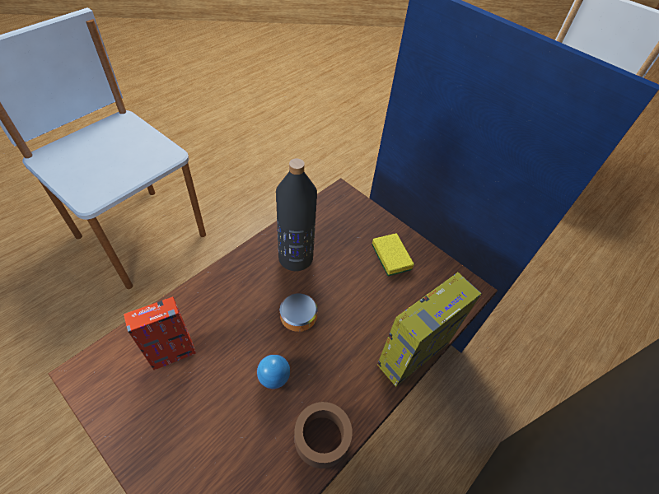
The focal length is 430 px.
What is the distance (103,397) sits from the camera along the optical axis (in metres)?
0.844

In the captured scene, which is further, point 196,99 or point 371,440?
point 196,99

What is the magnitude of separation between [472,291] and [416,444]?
0.883 metres

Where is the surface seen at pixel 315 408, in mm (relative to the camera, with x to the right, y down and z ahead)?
(-26, 308, 812)

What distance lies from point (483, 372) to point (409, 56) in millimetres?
1171

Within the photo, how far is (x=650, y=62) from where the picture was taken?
72.29 inches

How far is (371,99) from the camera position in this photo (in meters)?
2.706

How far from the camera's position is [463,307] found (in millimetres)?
776

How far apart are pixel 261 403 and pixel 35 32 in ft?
4.430

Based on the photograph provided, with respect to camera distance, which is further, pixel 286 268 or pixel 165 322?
pixel 286 268

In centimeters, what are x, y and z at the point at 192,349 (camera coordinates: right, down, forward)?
(-28.7, 21.4, 89.2)

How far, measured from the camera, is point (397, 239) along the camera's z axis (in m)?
1.114

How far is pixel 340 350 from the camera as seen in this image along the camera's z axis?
93.9 cm

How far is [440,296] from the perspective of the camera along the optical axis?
787 mm

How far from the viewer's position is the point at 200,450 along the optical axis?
797mm

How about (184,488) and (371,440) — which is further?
(371,440)

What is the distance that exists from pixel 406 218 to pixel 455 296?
703mm

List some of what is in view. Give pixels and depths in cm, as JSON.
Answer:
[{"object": "box", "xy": [160, 333], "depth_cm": 79.3}, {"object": "ball", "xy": [273, 371], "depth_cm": 83.4}, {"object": "sponge", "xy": [392, 254], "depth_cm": 108.1}, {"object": "bottle", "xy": [296, 217], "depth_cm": 90.3}]
